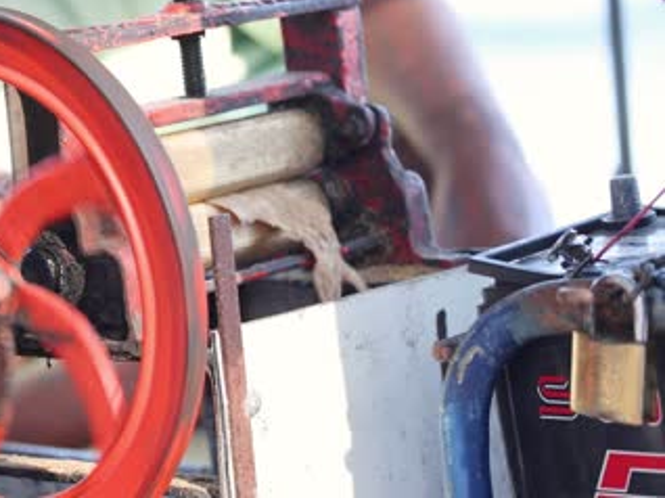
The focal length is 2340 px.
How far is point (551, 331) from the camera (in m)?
1.516
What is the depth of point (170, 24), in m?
1.719
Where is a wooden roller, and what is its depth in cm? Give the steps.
Location: (245, 170)
Edges: (191, 216), (314, 114)
Size in pixels = √((314 - 191)² + (216 - 114)²) = 160 px
Real size ≈ 12.6 cm
Distance from the camera = focal length · real size / size in pixels = 2340 · 12.6 / 160 = 184.3 cm
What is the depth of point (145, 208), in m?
1.489
